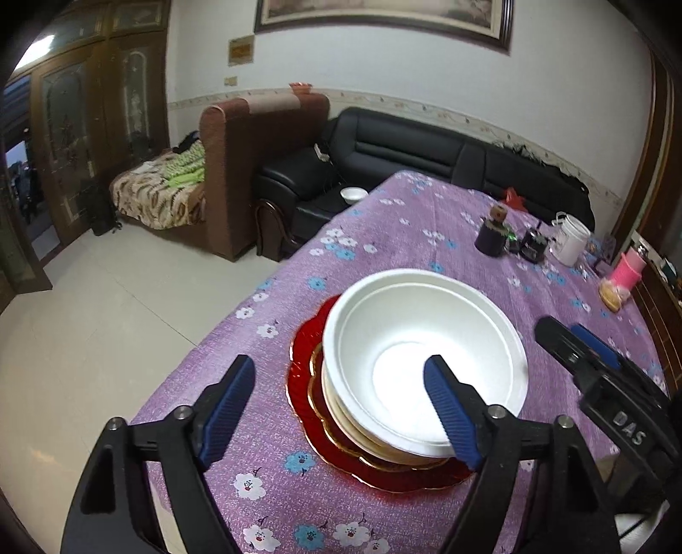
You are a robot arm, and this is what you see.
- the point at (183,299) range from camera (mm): 1239
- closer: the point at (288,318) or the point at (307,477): point at (307,477)
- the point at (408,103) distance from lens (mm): 1377
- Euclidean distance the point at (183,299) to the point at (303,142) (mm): 1179
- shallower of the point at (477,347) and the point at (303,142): point at (477,347)
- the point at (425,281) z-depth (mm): 213
